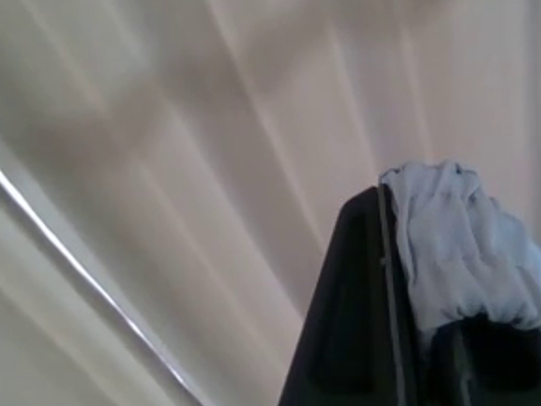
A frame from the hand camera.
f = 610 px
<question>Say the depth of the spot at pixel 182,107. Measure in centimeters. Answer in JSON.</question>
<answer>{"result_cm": 66.3}</answer>
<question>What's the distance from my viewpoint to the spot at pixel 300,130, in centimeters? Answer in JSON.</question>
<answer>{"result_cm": 74.5}</answer>
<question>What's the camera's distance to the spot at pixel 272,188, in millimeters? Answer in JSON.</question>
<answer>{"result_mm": 787}</answer>
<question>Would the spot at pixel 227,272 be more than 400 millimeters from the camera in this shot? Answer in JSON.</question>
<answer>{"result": true}</answer>
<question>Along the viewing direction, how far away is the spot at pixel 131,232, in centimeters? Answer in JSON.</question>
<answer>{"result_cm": 77.3}</answer>
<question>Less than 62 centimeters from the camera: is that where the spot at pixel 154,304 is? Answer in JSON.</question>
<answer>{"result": false}</answer>
